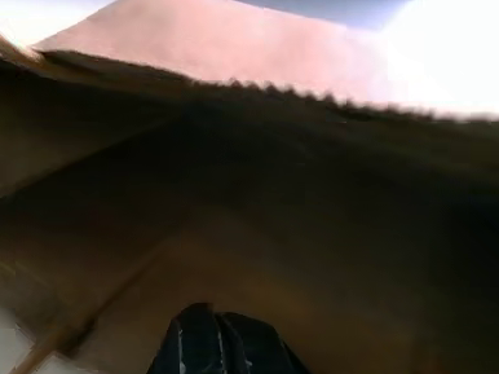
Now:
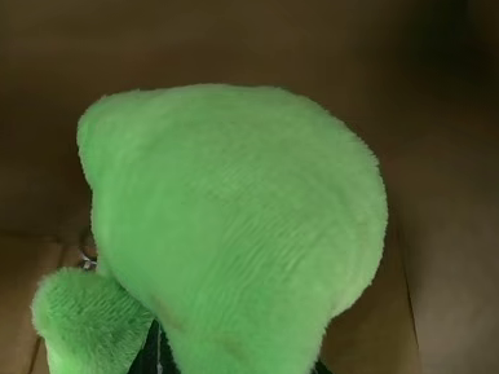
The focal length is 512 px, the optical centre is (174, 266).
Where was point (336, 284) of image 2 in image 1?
moved
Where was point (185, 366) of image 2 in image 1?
moved
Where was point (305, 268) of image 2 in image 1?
out of view
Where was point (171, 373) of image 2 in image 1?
on the gripper
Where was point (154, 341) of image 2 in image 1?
on the gripper
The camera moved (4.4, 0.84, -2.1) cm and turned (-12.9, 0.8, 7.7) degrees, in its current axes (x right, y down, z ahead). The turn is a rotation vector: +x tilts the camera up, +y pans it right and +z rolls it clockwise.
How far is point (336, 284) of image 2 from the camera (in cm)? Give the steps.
Same point in image 1: it moved, so can't triangulate
Depth by eye: about 6.5 cm
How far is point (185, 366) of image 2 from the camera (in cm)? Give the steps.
Same point in image 1: it moved, so can't triangulate
Depth by eye: about 6.8 cm
